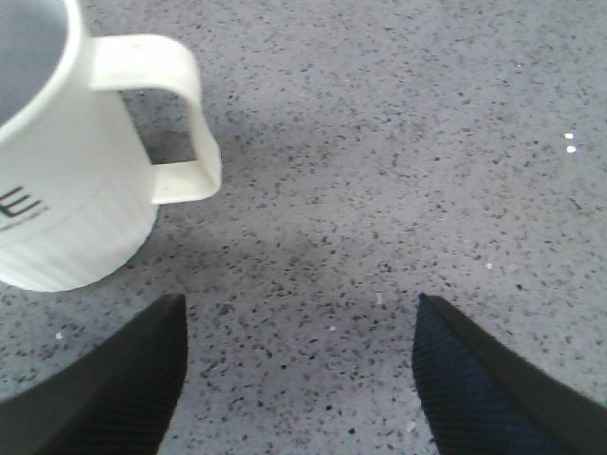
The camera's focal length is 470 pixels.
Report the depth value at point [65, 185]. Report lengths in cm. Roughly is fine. about 13 cm
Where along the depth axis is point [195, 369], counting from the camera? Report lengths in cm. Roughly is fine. about 11 cm
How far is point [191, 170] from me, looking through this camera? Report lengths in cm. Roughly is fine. about 20 cm
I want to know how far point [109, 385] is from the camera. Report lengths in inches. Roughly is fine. about 3 in
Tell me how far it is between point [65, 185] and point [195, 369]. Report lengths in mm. about 65 mm
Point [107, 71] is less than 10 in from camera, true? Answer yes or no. yes
